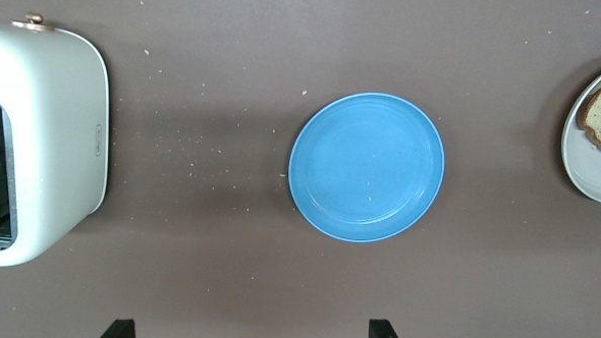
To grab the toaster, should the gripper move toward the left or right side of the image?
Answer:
left
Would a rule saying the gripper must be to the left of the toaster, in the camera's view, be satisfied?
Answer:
no
